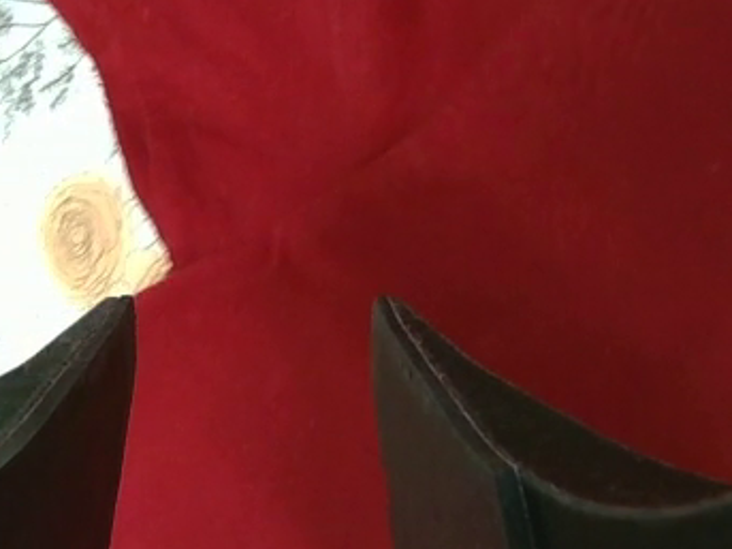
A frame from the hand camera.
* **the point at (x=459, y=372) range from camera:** 0.108 m
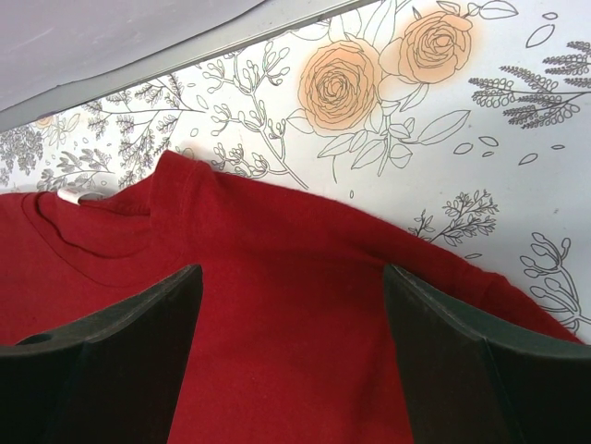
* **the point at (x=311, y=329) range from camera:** 0.170 m
